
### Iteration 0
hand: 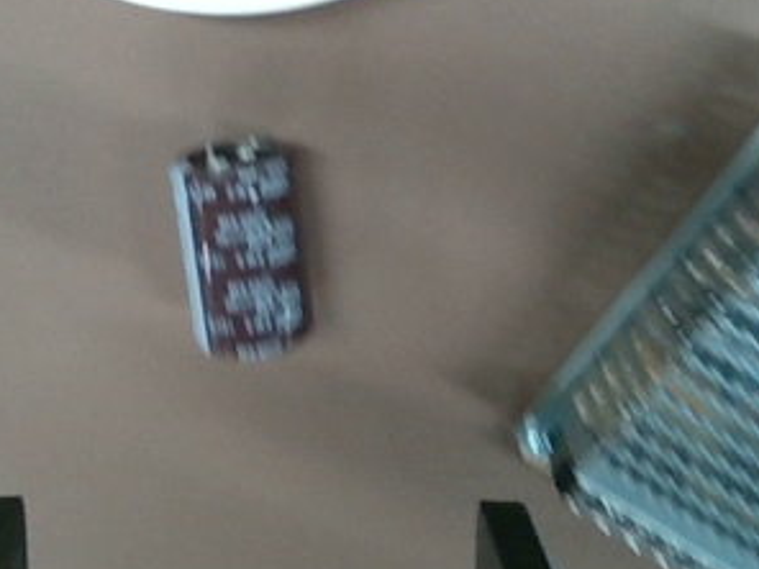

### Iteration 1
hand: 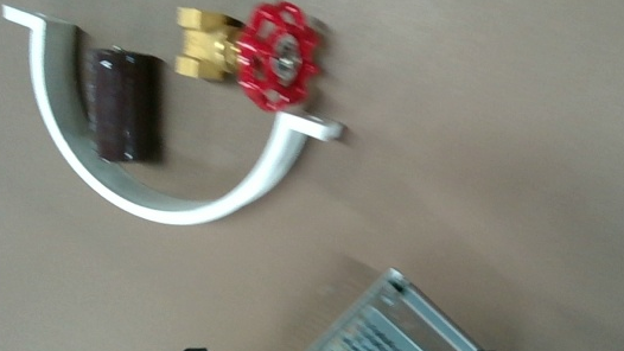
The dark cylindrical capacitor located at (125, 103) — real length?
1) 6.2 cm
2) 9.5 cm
1

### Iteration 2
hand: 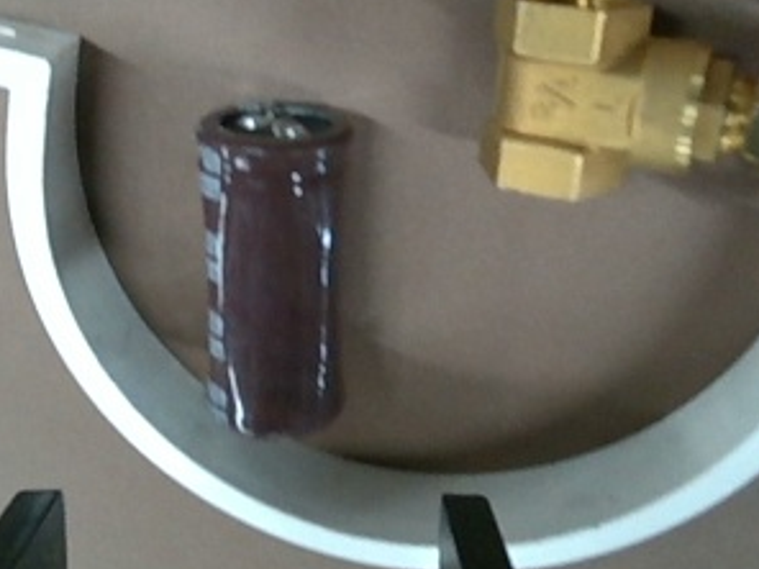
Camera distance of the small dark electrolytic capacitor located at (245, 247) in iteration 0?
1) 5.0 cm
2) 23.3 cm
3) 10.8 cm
2
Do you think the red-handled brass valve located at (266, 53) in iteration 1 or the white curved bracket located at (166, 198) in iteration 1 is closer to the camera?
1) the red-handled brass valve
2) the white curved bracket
1
